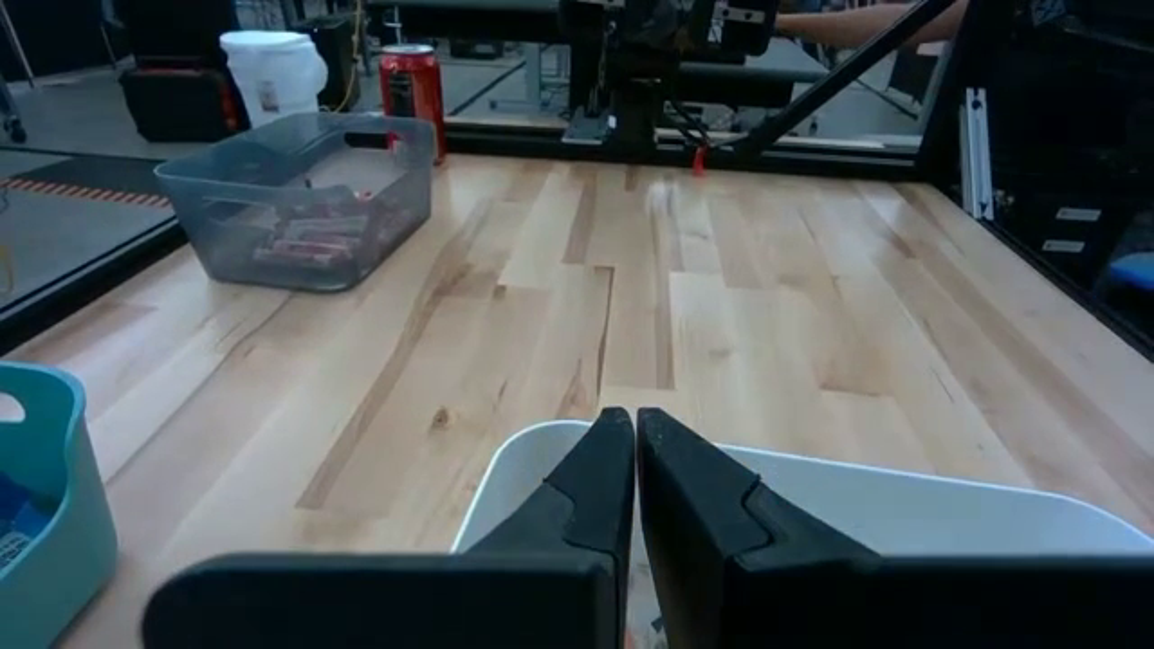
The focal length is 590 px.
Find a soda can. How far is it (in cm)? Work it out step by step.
Position in the image: (413, 94)
Endpoints: (380, 107), (442, 102)
Span in the image = sqrt((442 - 380)^2 + (107 - 102)^2) = 62 px
Real span ≈ 6.7 cm
Distance = focal length * real span / span in the image = 590 * 6.7 / 62 = 63.8 cm
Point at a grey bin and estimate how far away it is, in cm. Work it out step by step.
Position in the image: (237, 253)
Endpoints: (167, 195), (430, 207)
Span in the image = sqrt((430 - 167)^2 + (207 - 195)^2) = 263 px
Real span ≈ 20.3 cm
Distance = focal length * real span / span in the image = 590 * 20.3 / 263 = 45.5 cm
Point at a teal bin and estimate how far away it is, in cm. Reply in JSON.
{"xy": [44, 487], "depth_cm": 23.9}
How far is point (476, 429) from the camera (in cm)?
31.2
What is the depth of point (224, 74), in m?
3.448
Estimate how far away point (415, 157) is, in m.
0.528
